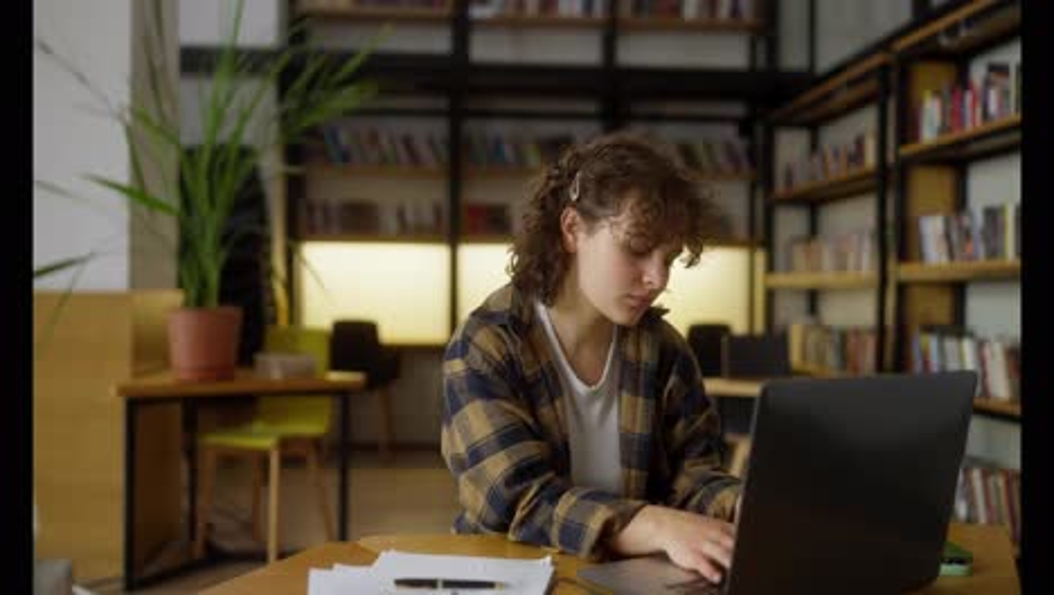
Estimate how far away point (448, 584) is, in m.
1.126
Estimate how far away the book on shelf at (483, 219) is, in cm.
690.6
